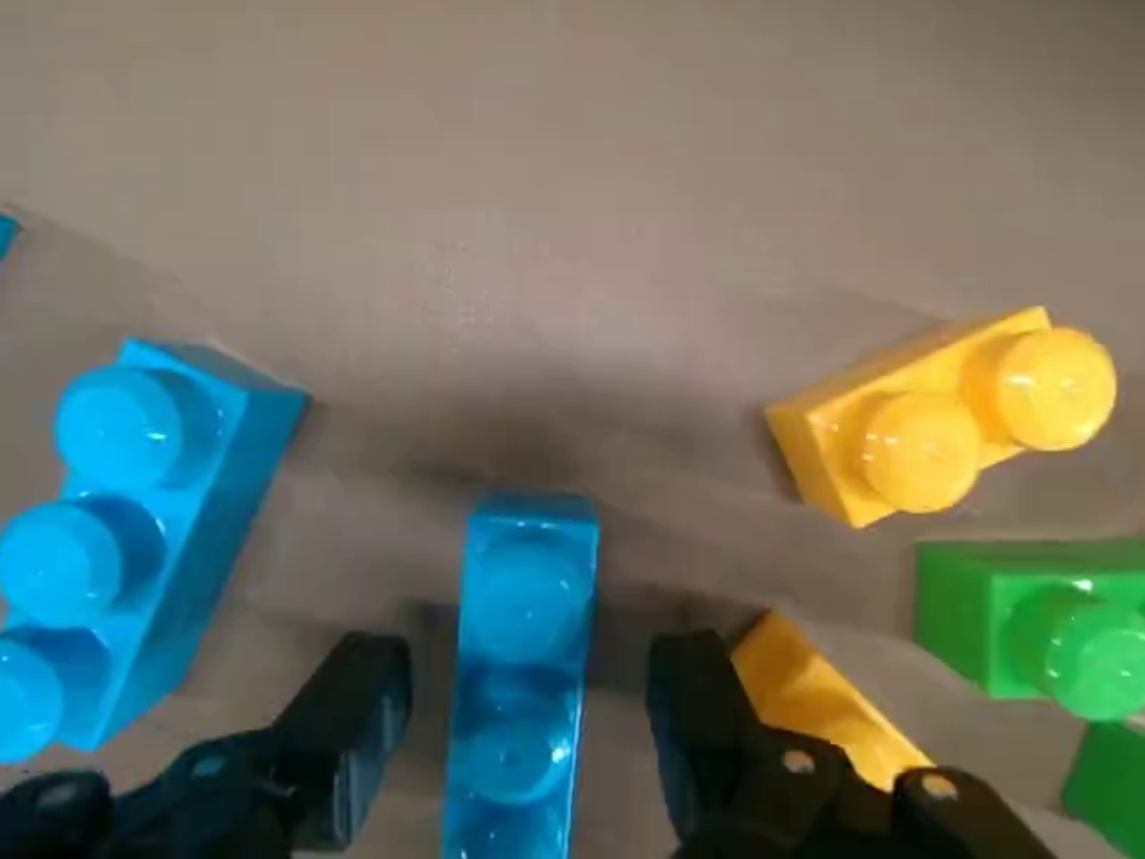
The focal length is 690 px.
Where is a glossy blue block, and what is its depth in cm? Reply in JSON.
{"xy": [525, 689], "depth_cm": 14.4}
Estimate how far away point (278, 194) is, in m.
0.191
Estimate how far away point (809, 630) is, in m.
0.203
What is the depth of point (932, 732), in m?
0.206
